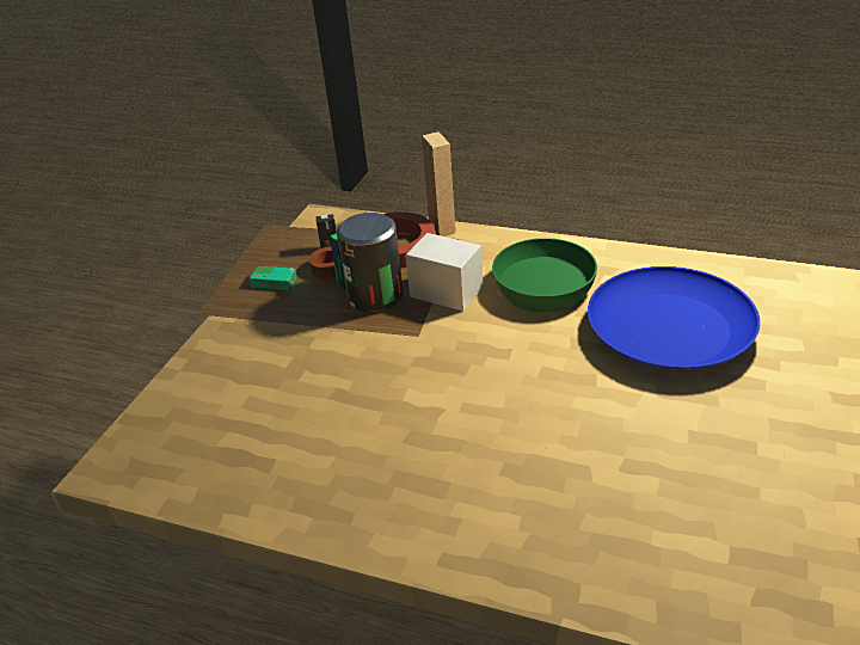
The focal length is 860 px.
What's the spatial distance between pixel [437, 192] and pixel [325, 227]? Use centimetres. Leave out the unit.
16.4
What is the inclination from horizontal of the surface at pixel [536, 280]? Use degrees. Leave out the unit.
0
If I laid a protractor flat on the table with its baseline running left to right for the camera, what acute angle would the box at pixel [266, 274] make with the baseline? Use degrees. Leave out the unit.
13
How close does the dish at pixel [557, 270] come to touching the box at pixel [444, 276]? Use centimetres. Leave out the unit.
1.3
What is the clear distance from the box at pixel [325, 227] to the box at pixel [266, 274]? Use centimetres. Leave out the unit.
6.2
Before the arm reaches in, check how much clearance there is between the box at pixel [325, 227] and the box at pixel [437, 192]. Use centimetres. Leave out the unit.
13.8
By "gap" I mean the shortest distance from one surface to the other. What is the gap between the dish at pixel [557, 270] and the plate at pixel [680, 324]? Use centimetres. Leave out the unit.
1.1
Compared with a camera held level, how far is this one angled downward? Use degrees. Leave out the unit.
37
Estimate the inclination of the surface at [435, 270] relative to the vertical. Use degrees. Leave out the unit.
0
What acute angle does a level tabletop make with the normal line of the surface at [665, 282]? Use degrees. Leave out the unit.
56
